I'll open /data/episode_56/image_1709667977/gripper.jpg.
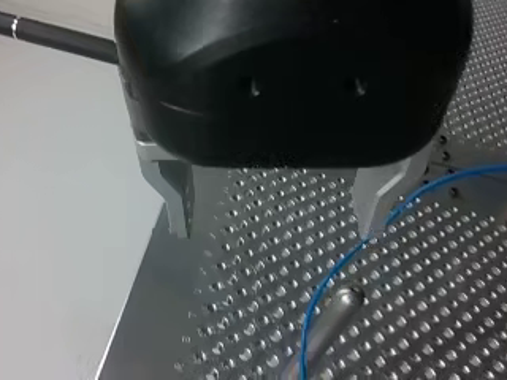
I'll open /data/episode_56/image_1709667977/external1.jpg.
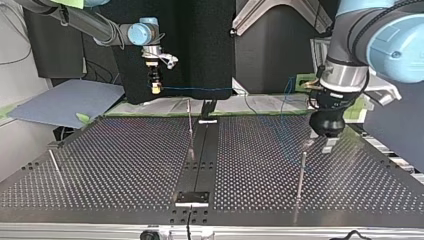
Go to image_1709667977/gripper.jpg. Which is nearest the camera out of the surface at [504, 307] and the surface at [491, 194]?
The surface at [504, 307].
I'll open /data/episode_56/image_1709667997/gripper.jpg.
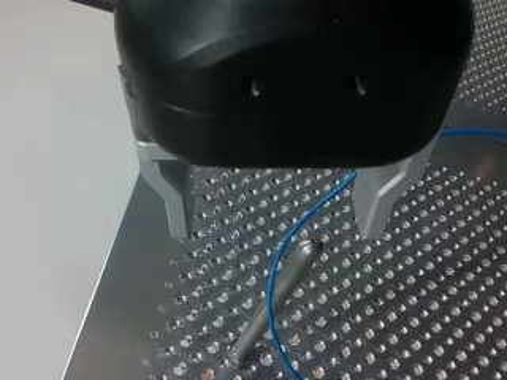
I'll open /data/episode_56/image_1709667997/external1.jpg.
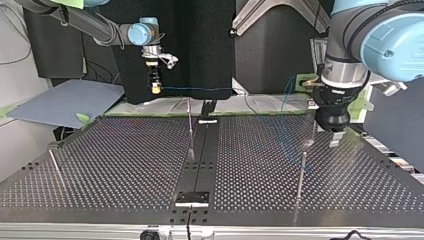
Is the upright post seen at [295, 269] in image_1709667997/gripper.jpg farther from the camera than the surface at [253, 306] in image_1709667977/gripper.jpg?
Nope.
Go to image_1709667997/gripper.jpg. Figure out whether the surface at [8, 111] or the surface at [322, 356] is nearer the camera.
The surface at [322, 356].
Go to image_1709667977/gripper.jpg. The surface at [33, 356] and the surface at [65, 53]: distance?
Around 413 millimeters.
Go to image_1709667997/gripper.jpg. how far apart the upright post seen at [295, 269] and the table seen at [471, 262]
Around 288 millimeters.
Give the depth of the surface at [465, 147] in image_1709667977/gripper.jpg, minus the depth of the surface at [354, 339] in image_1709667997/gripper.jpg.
205 millimeters.
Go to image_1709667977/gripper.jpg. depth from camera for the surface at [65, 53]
Around 601 millimeters.
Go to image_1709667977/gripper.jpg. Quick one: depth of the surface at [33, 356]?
Around 311 millimeters.
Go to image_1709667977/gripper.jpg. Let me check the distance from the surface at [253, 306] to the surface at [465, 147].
Around 357 millimeters.
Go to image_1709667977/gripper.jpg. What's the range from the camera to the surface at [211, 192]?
Around 442 millimeters.
